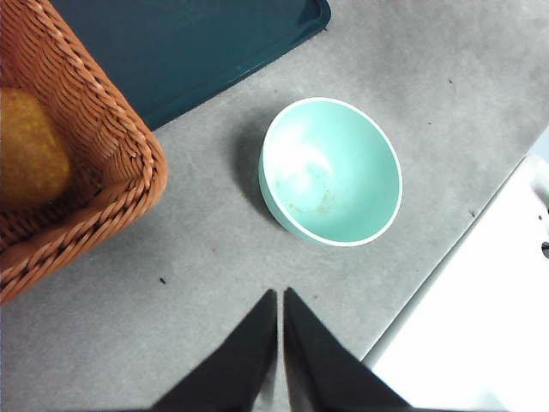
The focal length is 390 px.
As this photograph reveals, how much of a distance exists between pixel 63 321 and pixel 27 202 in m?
0.080

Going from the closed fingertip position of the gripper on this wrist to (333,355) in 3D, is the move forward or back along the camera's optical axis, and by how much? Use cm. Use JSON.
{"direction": "back", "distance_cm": 4.1}

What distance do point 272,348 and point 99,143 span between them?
210mm

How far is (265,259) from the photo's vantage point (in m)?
0.314

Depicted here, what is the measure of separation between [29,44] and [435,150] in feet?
1.216

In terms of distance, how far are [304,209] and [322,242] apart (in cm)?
6.9

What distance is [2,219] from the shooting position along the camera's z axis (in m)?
0.243

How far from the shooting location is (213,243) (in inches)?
11.86

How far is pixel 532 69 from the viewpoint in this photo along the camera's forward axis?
53.0 cm

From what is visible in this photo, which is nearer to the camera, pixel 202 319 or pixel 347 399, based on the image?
pixel 347 399

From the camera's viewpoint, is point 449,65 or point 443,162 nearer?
point 443,162

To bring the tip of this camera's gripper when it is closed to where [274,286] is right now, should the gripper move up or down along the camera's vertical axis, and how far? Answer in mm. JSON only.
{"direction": "down", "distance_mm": 34}

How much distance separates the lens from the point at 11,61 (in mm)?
269

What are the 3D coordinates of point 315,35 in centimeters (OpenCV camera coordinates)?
(3.5, -17.5, 40.0)

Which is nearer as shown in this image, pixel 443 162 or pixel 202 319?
pixel 202 319

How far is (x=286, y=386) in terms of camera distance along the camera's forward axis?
293mm

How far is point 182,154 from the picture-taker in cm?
31.1

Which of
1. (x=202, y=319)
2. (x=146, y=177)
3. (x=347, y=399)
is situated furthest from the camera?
(x=202, y=319)

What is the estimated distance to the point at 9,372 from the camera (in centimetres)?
23.3

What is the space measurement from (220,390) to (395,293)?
12.05 inches

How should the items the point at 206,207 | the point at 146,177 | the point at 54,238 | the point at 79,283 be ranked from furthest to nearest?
the point at 206,207 > the point at 79,283 > the point at 146,177 > the point at 54,238

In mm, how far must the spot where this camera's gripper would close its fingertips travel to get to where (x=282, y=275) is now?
195

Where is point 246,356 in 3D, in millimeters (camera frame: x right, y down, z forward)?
(-7, 32, 82)

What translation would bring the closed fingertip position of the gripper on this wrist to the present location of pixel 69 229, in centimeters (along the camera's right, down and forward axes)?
(-11.3, -1.7, 8.4)

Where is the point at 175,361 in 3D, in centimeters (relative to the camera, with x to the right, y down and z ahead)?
(-7.3, 10.7, 26.9)

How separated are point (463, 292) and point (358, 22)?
0.303 m

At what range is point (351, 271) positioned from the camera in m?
0.342
